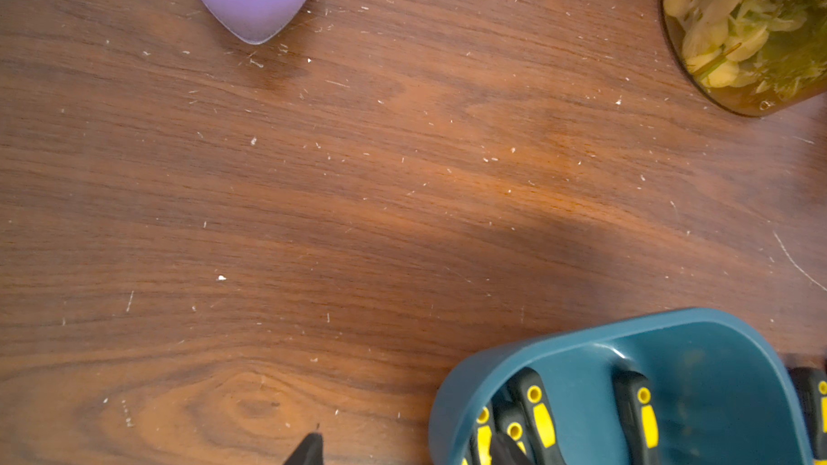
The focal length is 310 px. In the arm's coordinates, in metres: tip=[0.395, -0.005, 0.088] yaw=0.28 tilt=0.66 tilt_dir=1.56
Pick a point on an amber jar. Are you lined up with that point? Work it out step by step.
Amber jar: at (751, 25)
Spot straight below the gripper: (374, 389)
Offset right in the picture ≈ 0.233 m
Offset up in the picture ≈ 0.206 m
Picture right, in the arm's axes = (cos(yaw), sin(yaw)) = (cos(0.28), sin(0.28)) = (0.961, 0.276)
Picture up, in the arm's axes = (-sin(yaw), cos(yaw)) = (-0.276, 0.961)
Move = offset right * picture right + offset up * picture up = 0.233 * (0.961, 0.276) + 0.206 * (-0.276, 0.961) = (0.167, 0.262) m
New position = tip + move = (0.395, -0.005) + (0.167, 0.262) = (0.562, 0.257) m
Distance to move = sqrt(0.167^2 + 0.262^2) = 0.311 m
Lined up (within 0.02 m)? 0.311 >= 0.02, so no
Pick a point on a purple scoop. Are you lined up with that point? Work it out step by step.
Purple scoop: at (255, 1)
Spot straight below the gripper: (374, 389)
Offset right in the picture ≈ -0.066 m
Offset up in the picture ≈ 0.187 m
Picture right, in the arm's axes = (cos(yaw), sin(yaw)) = (cos(0.28), sin(0.28)) = (0.961, 0.276)
Picture up, in the arm's axes = (-sin(yaw), cos(yaw)) = (-0.276, 0.961)
Move = offset right * picture right + offset up * picture up = -0.066 * (0.961, 0.276) + 0.187 * (-0.276, 0.961) = (-0.115, 0.161) m
New position = tip + move = (0.395, -0.005) + (-0.115, 0.161) = (0.280, 0.156) m
Distance to move = sqrt((-0.115)^2 + 0.161^2) = 0.198 m
Lined up (within 0.02 m)? 0.198 >= 0.02, so no
